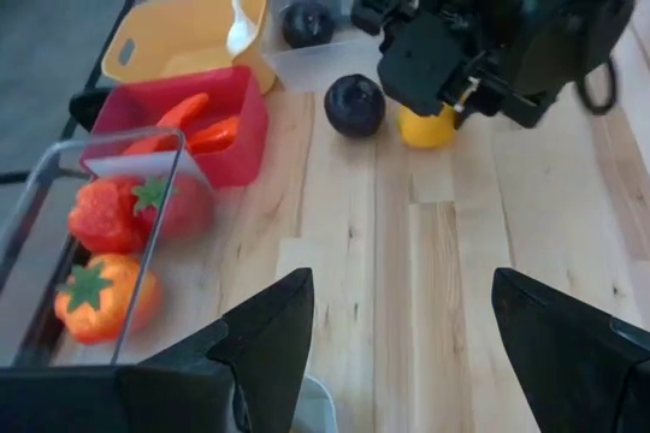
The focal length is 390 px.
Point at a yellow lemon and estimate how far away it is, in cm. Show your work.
Location: (426, 131)
Endpoints: (399, 127), (453, 125)
Span in the image = sqrt((453 - 399)^2 + (127 - 125)^2) = 54 px
Physical span ≈ 5.4 cm
Distance from the camera = focal length * physical span / span in the image = 390 * 5.4 / 54 = 39.0 cm
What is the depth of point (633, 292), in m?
0.309
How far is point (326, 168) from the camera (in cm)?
42.9
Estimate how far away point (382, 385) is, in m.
0.313
